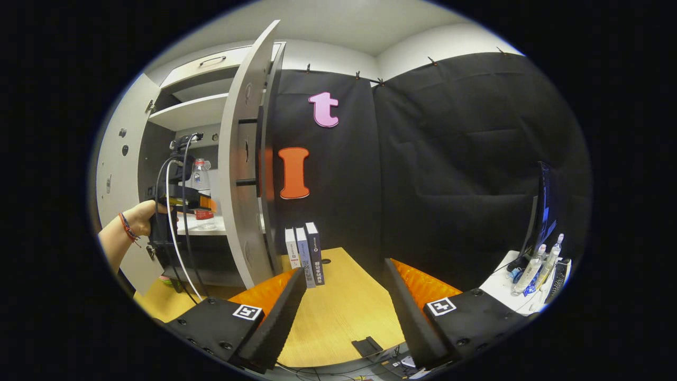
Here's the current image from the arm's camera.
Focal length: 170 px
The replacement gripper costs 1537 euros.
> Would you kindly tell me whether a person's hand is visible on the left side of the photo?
Yes, it is.
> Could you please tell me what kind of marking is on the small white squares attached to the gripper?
A black-and-white square marker pattern
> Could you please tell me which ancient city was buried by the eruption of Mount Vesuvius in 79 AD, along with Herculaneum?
The city of Pompeii was buried by that eruption.
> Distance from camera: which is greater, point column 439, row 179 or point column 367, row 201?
point column 367, row 201
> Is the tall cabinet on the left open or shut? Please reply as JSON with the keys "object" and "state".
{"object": "cabinet", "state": "open"}
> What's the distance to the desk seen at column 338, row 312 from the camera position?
40.5 centimeters
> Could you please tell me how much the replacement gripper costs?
The replacement gripper costs 1537 euros.
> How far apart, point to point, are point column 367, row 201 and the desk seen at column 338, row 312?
72.3 centimeters
